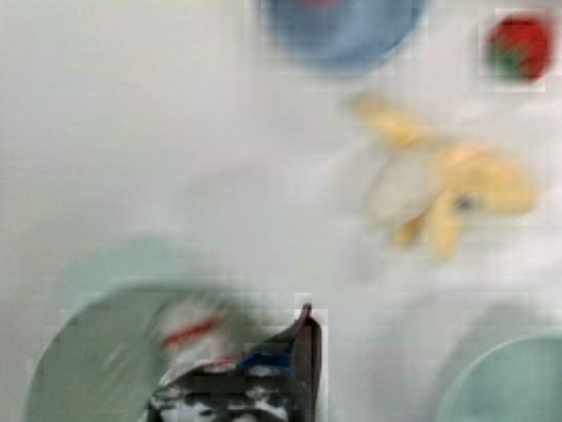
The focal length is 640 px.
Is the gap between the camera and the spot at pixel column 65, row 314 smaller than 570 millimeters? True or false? true
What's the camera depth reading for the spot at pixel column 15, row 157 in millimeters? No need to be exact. 430 millimeters
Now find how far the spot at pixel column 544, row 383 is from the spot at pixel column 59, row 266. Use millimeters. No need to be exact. 317 millimeters
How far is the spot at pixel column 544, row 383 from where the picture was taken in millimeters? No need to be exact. 390 millimeters
